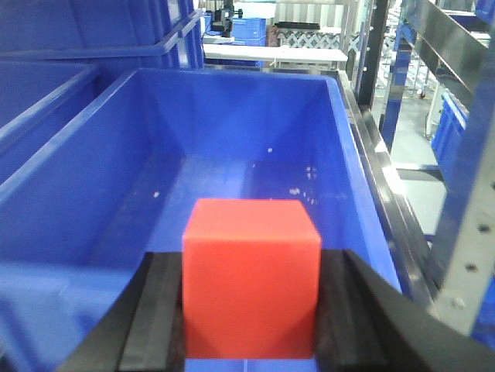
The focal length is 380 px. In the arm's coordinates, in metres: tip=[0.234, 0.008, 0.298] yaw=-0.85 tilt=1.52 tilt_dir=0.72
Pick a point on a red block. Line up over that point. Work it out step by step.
Red block: pixel (251, 275)
Going straight down, the gripper lands at: (248, 268)
Offset right in the image ~ 0.000 m
Offset up in the image ~ -0.023 m
Image right, in the arm's axes = (cos(yaw), sin(yaw)) = (cos(-0.85), sin(-0.85)) = (0.660, -0.751)
Image up, in the arm's axes = (-sin(yaw), cos(yaw)) = (0.751, 0.660)
Move = offset right * image right + offset up * image up = 0.000 * (0.660, -0.751) + (-0.023) * (0.751, 0.660) = (-0.017, -0.015) m
Goal = tip + move = (0.234, 0.008) + (-0.017, -0.015) = (0.217, -0.007) m
Length of the move = sqrt((-0.017)**2 + (-0.015)**2) = 0.023 m
Already lined up (within 0.02 m)? 0.023 >= 0.02, so no
